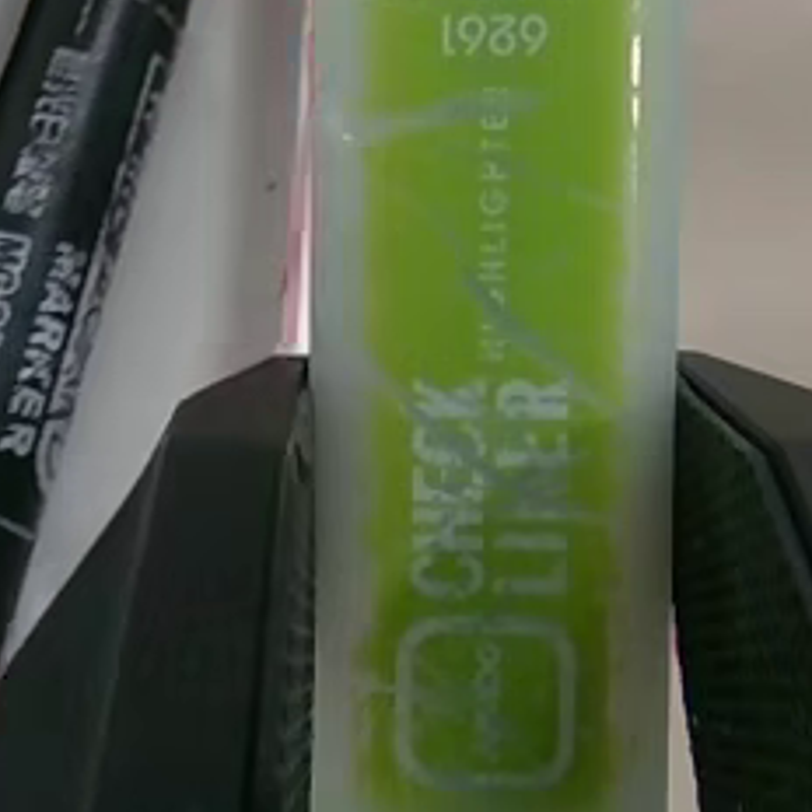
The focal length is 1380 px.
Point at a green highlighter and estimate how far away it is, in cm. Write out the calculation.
Pixel: (498, 250)
Edges: (320, 437), (670, 444)
Size in the image = √((670 − 320)² + (444 − 437)²) = 350 px
Actual size ≈ 2.3 cm
Depth = focal length × actual size / size in the image = 1380 × 2.3 / 350 = 9.1 cm
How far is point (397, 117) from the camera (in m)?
0.09
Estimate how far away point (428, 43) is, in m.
0.09
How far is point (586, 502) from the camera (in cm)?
8.7
